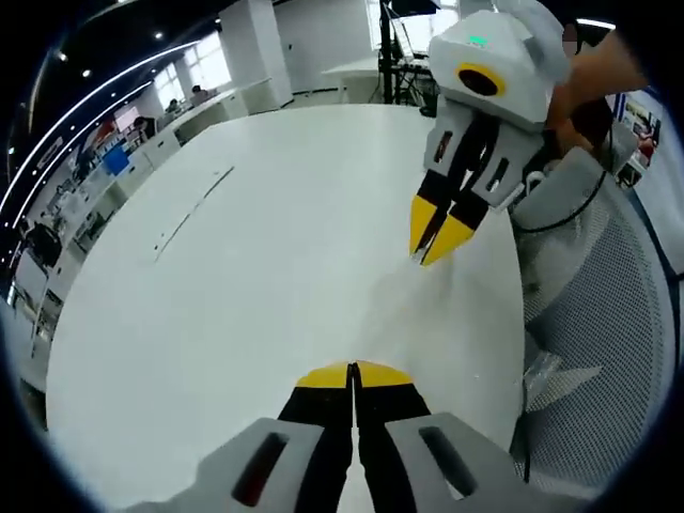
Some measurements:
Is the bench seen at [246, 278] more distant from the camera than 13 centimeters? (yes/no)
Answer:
Yes
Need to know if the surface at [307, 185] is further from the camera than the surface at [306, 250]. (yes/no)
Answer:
Yes
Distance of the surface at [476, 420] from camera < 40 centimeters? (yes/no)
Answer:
Yes
